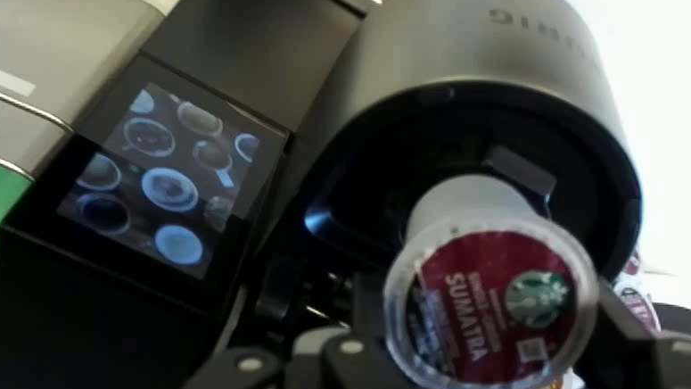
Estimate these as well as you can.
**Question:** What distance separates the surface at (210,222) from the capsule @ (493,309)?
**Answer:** Just about 14.8 centimeters.

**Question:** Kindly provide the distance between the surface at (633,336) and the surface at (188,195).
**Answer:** It comes to 18.5 centimeters.

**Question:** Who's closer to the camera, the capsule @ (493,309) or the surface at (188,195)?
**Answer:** The capsule @ (493,309) is the nearer one.

